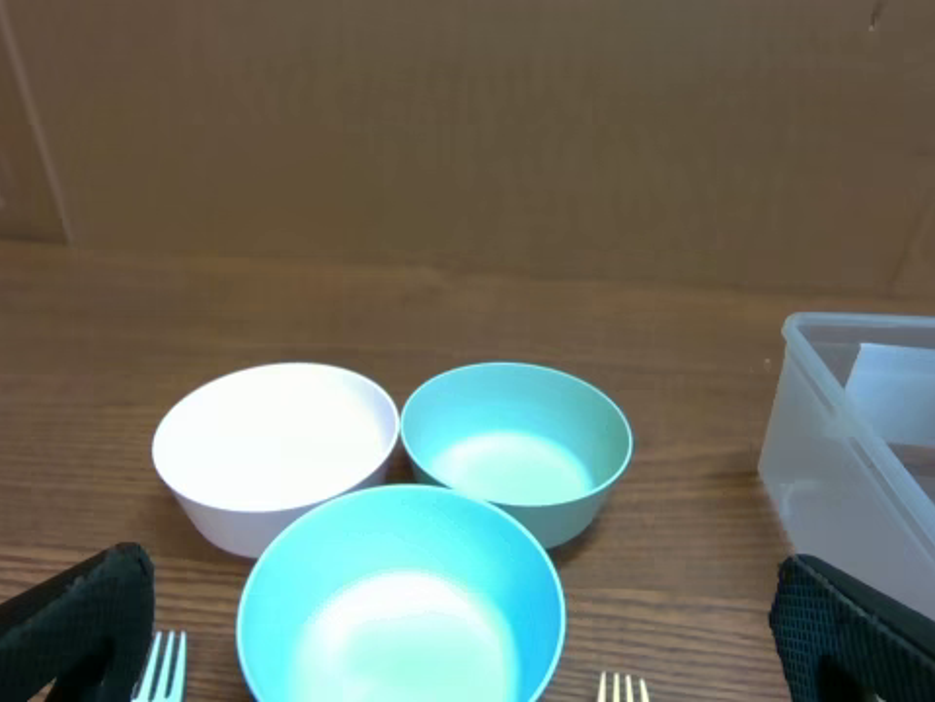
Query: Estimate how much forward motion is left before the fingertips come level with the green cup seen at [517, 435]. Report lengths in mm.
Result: Around 254 mm
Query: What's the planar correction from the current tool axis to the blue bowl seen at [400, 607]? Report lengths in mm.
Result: Left: 30 mm / down: 151 mm
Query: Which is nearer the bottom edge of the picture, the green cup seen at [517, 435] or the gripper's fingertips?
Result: The gripper's fingertips
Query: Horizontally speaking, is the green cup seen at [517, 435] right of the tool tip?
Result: Yes
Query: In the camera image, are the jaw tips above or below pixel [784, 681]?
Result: Above
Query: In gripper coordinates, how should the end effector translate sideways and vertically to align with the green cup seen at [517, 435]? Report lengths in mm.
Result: Right: 29 mm / down: 143 mm
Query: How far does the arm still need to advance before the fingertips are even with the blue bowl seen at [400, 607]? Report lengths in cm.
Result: Around 13.0 cm
